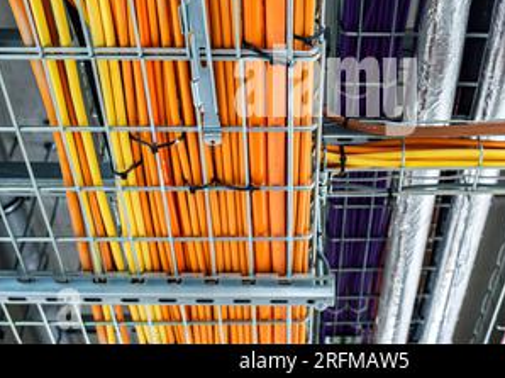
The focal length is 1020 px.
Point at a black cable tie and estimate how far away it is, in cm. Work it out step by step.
Pixel: (222, 185)
Edge pixels: (188, 187), (258, 187)
Size in pixels = 258 - 188 = 70 px
Actual size ≈ 7.7 cm
Distance = focal length * actual size / size in pixels = 1020 * 7.7 / 70 = 112.2 cm
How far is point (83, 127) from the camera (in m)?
1.09
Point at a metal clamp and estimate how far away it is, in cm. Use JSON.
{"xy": [199, 44], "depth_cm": 101.9}
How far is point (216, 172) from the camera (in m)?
1.13
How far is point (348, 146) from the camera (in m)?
1.19
